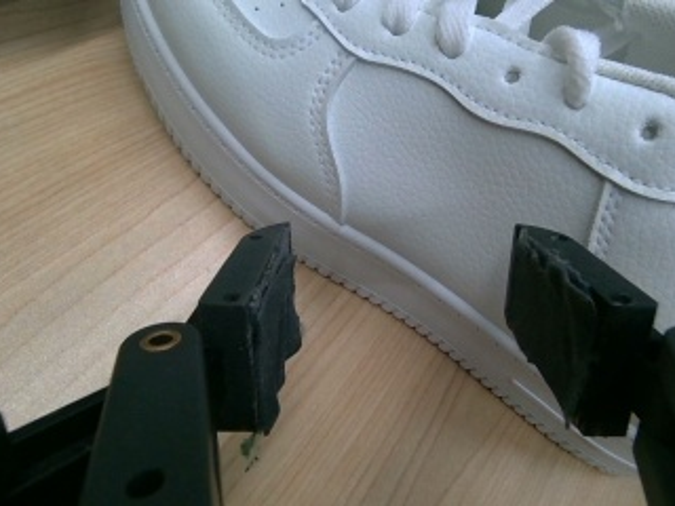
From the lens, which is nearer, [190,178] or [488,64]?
[488,64]

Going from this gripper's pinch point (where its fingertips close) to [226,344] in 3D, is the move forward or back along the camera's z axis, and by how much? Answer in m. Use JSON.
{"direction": "back", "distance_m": 0.037}

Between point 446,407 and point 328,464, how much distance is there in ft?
0.149

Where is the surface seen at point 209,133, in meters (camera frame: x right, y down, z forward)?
(-0.040, -0.038, 0.147)

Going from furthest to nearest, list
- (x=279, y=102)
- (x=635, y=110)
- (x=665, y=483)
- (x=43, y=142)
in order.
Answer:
(x=43, y=142), (x=279, y=102), (x=635, y=110), (x=665, y=483)

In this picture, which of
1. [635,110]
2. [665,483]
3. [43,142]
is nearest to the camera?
[665,483]

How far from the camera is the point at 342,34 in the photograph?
122 mm

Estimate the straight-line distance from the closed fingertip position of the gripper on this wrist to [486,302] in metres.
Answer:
0.033

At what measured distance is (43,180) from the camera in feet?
0.487

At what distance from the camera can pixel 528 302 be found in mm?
89

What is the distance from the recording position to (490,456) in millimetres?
155

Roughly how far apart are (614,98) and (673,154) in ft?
0.057

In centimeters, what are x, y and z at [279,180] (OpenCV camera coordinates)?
(-1.8, -2.2, 14.1)

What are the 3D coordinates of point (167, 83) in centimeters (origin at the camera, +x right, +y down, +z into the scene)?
(-5.5, -5.5, 15.0)

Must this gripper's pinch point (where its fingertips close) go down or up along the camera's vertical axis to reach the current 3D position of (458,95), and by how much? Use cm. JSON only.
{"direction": "up", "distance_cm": 4.1}

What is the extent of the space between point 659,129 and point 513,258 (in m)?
0.042

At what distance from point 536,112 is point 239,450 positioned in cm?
12.1

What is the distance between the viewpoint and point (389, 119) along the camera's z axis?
0.401 feet

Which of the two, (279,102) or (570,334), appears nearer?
(570,334)

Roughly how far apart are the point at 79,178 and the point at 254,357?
0.112m

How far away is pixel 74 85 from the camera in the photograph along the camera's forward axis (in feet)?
0.539

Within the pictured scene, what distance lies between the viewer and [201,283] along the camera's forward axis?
150mm

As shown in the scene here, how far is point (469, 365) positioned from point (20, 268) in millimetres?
145

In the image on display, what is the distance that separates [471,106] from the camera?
0.111m

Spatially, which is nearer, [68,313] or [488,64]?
[488,64]

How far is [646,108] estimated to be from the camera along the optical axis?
0.095 metres

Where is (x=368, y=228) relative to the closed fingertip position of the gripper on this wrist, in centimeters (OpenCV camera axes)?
(-0.5, -0.9, 2.4)
